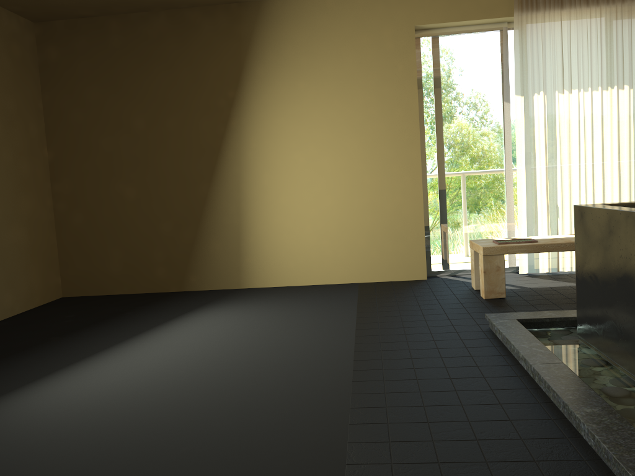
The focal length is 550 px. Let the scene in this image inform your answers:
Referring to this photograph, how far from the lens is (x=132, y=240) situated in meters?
5.34

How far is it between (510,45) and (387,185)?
1714 millimetres

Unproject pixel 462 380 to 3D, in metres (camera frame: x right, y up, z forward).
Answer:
(0.67, -0.70, 2.54)

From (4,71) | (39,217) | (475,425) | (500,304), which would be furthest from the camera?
(39,217)

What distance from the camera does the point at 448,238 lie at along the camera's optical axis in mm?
5247

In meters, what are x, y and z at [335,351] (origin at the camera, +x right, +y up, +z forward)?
(0.10, -0.69, 3.11)

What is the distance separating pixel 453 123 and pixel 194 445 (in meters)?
3.98

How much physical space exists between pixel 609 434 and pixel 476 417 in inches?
19.5

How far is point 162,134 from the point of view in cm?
523

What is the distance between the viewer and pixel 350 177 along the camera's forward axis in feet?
16.8

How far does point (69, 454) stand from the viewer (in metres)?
2.06

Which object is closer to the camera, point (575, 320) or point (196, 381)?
point (196, 381)

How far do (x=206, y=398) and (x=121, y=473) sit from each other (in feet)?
2.17

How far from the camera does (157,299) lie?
5011mm

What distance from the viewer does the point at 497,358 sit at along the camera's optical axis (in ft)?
9.23

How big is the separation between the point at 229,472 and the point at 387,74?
3972 mm

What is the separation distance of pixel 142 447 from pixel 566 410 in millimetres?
1612

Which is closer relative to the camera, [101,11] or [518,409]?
[518,409]

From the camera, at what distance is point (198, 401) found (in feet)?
8.20

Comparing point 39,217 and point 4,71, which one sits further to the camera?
point 39,217

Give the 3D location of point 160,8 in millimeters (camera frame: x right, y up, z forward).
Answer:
(-1449, 2040, 5068)

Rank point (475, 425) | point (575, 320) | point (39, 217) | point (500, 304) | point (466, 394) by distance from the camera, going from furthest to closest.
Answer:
point (39, 217), point (500, 304), point (575, 320), point (466, 394), point (475, 425)

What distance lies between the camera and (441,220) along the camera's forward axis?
523 cm
